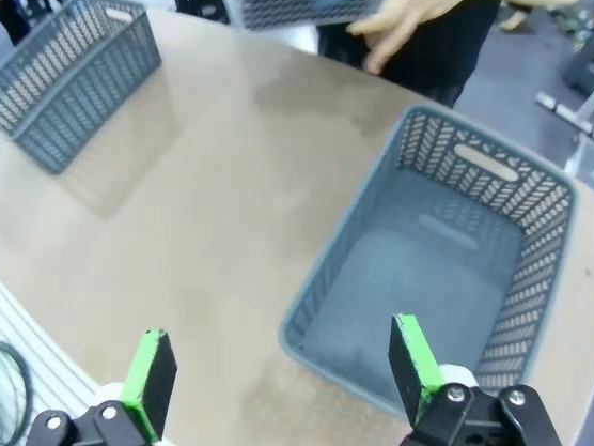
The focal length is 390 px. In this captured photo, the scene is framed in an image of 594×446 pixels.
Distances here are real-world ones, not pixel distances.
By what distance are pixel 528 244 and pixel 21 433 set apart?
0.884 metres

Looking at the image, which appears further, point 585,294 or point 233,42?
point 233,42

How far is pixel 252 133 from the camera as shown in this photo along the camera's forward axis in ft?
1.806

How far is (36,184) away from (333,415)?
0.571 meters

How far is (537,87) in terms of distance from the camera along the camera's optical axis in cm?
167.6

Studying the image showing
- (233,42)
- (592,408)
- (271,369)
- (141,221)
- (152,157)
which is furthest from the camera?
(592,408)

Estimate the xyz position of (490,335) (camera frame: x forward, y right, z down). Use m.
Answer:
(0.414, 0.233, 0.134)

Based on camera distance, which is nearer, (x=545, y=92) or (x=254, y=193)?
(x=254, y=193)

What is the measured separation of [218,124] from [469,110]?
144.6 cm

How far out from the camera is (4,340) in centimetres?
58.4

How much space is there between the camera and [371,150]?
0.529m

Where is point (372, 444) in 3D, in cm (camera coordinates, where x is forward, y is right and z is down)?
(38.2, 8.4, 24.7)

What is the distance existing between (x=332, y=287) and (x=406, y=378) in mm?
338

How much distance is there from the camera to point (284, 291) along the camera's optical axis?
0.458 meters

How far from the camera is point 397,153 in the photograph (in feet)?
1.497

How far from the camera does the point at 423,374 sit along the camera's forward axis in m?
0.102

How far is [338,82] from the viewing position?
1.905ft
